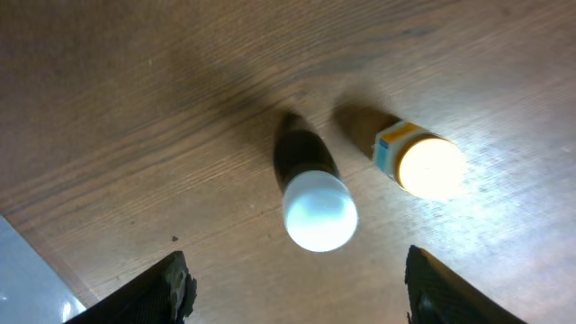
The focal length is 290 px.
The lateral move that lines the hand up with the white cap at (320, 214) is 1.4 cm right.
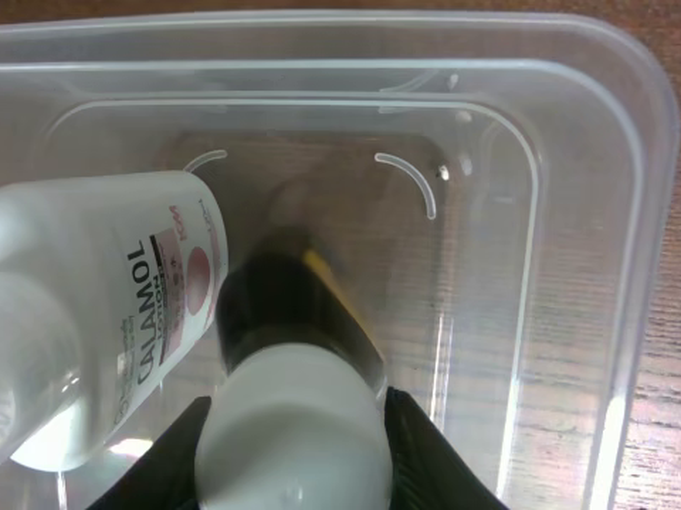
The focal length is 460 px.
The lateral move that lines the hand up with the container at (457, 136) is 6.2 cm right.
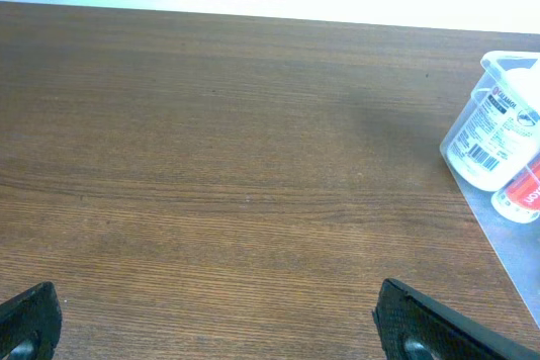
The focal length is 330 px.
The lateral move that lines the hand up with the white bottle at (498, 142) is 23.5 cm right.
